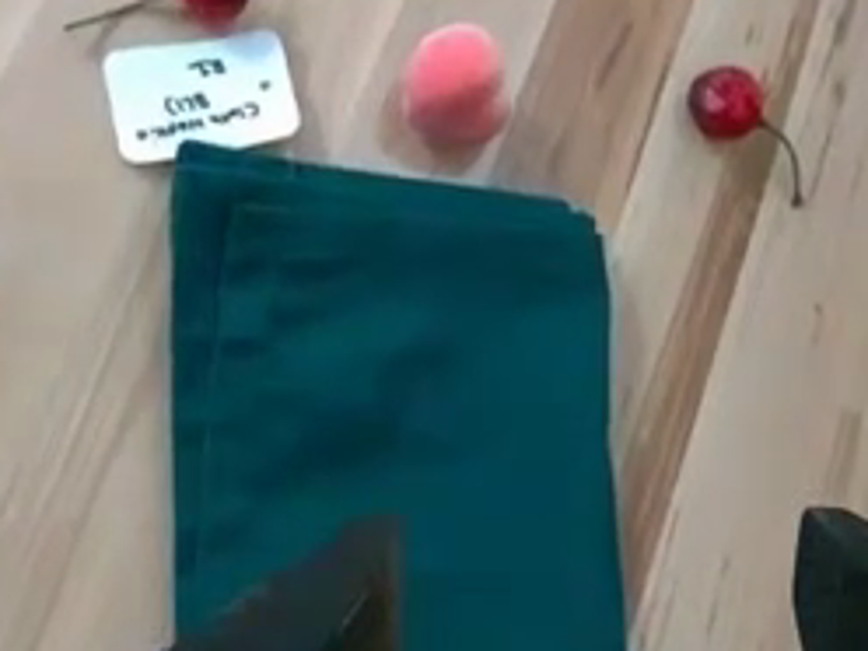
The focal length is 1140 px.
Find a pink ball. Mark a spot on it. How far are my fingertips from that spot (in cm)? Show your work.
Where the fingertips would meet: pixel (623, 569), depth ≈ 11.0 cm
Pink ball: pixel (453, 78), depth ≈ 32.1 cm
Ahead = object depth − fingertip depth = 32.1 − 11.0 = 21.1 cm
Right of the fingertips ≈ -2.8 cm
Down from the fingertips ≈ -10.2 cm
Total distance = √(ahead² + right² + down²) = √(21.1² + (-2.8)² + (-10.2)²) = 23.6 cm
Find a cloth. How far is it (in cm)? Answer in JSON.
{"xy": [390, 306], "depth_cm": 31.9}
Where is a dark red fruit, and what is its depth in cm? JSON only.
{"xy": [726, 92], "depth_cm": 36.2}
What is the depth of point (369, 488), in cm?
31.1
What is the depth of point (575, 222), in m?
0.339
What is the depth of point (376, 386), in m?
0.315
